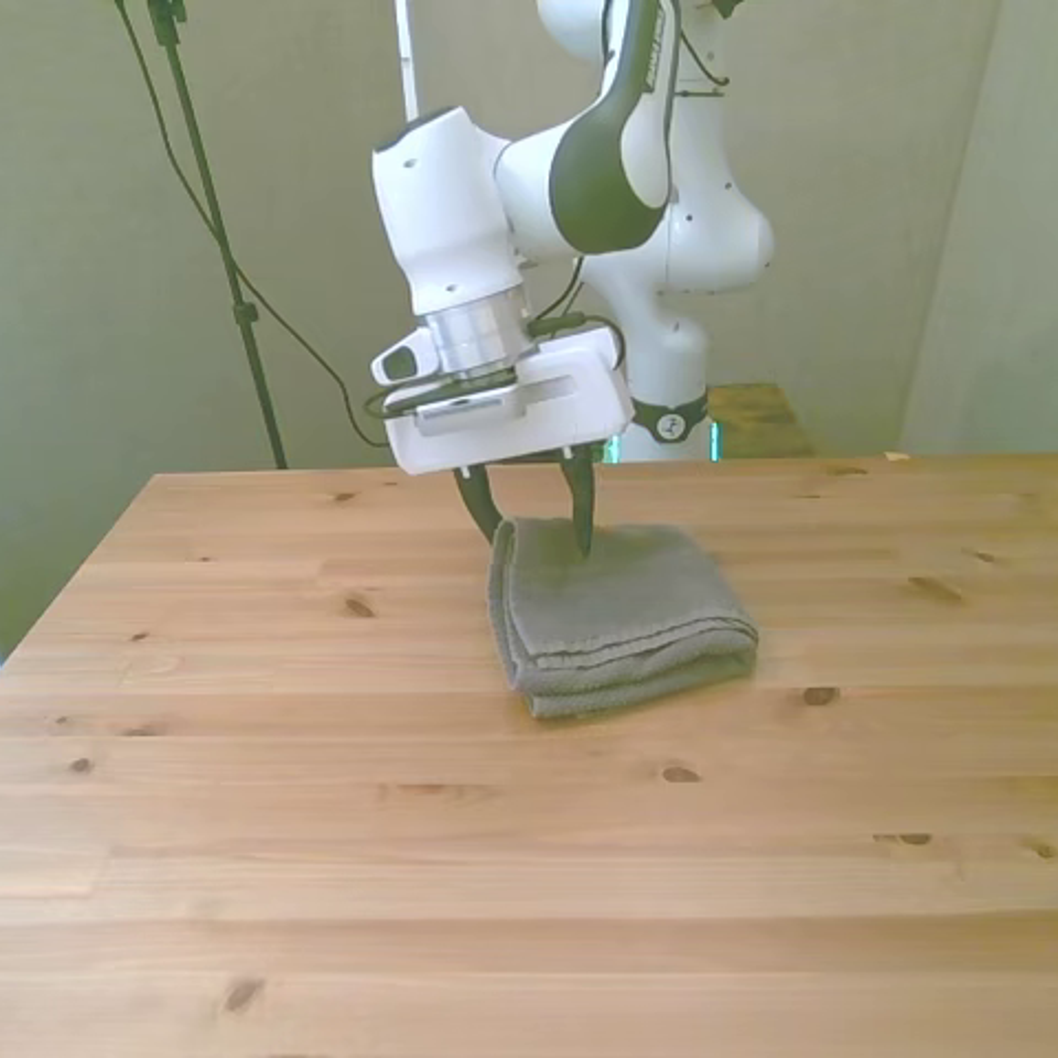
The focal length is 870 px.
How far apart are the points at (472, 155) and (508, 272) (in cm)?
8.2
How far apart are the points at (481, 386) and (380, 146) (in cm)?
18.0
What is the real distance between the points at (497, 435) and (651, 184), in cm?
21.5
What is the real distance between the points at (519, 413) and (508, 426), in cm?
1.5
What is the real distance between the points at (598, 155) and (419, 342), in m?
0.18
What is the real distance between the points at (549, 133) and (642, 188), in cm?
8.3
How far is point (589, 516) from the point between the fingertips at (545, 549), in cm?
5.4
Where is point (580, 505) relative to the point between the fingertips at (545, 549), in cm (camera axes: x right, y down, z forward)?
2.8, -3.6, -4.1
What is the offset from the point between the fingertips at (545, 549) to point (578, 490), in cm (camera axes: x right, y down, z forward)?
2.6, -4.8, -4.6
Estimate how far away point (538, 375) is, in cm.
65.6
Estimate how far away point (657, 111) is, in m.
0.64
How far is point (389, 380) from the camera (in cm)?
68.0
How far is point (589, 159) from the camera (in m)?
0.60
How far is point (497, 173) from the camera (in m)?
0.66
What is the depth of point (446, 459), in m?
0.71
